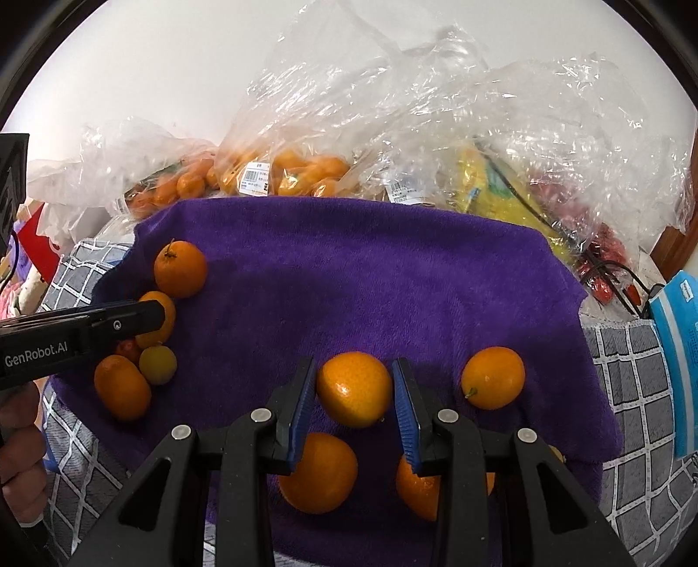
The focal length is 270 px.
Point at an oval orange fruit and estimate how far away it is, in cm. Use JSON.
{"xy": [354, 384], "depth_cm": 10.3}
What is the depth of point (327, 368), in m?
0.11
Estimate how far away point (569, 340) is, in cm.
11.5
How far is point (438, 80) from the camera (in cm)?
18.0
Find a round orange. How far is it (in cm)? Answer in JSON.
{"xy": [323, 479], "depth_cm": 8.3}
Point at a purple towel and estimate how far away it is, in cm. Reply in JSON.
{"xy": [323, 278], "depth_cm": 18.6}
